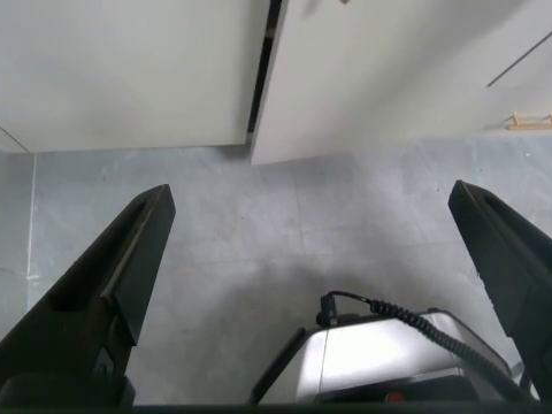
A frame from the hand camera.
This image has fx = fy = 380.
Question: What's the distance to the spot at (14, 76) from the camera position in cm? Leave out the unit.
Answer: 46.9

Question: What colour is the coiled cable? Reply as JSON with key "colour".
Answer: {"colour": "black"}

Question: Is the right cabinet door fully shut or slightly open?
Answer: Slightly open

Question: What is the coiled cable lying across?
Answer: The silver and black device

